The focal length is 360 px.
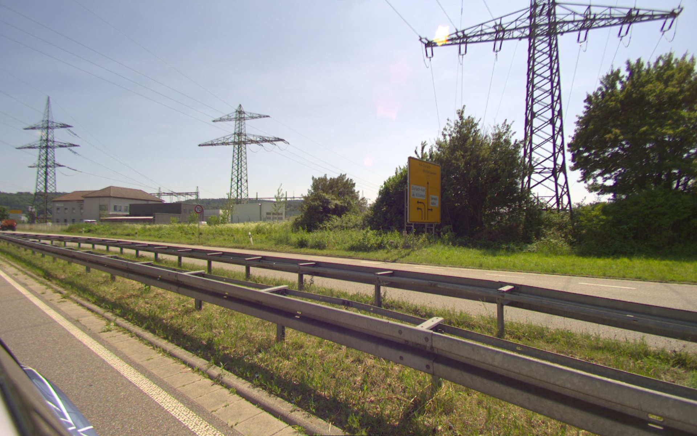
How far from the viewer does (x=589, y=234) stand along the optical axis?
19.6m

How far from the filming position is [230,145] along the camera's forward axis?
7030 cm

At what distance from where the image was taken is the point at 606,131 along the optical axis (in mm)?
23653

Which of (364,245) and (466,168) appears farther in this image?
(466,168)

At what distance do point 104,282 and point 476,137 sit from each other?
2255cm

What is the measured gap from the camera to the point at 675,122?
19.5 metres

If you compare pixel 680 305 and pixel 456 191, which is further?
pixel 456 191

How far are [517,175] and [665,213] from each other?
23.3 feet

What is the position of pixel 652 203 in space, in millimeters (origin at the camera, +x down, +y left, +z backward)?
(-650, -15296, -17875)

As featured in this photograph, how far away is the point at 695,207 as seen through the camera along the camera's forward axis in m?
17.6

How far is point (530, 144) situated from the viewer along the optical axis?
2833 centimetres

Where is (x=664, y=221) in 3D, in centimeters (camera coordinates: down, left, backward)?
(21, -1551, -1747)

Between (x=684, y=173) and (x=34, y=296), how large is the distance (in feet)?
90.5

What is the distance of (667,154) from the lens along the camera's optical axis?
19563 mm

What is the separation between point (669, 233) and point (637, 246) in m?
5.78

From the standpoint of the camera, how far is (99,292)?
715cm

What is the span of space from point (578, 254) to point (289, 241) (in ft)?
56.3

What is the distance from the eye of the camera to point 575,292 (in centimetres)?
921

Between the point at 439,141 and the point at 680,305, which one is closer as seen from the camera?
the point at 680,305

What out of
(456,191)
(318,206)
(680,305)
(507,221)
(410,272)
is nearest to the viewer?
(680,305)

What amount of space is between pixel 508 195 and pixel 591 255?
6699mm

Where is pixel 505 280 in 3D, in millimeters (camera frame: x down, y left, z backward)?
(1934, -5042, -11275)

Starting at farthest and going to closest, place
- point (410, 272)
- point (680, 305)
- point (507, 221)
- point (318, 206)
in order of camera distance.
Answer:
point (318, 206), point (507, 221), point (410, 272), point (680, 305)
